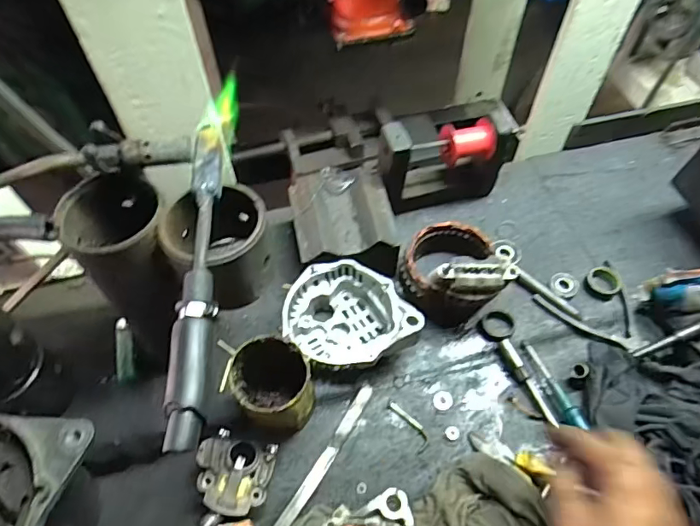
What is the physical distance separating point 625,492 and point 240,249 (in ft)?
1.084

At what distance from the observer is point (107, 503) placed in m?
0.505

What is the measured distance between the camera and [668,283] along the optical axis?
0.569 metres

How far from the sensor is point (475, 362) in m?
0.586

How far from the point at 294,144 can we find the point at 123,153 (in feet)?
1.773

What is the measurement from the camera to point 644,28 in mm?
961

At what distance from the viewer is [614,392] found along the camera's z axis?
0.547 meters

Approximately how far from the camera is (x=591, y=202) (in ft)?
2.404

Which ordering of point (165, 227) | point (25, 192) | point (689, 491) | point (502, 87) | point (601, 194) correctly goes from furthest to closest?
point (502, 87)
point (601, 194)
point (25, 192)
point (689, 491)
point (165, 227)

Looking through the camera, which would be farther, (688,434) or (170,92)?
(170,92)

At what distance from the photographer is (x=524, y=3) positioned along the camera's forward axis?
3.372 feet

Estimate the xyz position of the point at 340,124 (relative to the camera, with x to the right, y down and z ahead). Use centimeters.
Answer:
(-1.9, -27.4, 96.2)

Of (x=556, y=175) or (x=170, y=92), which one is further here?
(x=556, y=175)

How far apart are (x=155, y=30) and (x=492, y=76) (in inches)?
32.99

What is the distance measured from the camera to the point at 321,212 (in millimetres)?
593

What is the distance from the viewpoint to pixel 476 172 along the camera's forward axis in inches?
26.75

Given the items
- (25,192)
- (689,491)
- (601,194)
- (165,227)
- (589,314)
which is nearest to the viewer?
(165,227)

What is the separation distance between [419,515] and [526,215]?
0.437 meters

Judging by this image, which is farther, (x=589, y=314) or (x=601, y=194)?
(x=601, y=194)

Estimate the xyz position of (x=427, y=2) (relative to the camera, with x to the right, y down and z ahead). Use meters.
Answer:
(0.158, -0.532, 0.998)

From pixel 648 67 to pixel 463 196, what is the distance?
68.3 cm

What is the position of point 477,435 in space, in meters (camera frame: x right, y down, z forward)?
(0.139, 0.187, 0.531)

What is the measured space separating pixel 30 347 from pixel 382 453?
372 mm
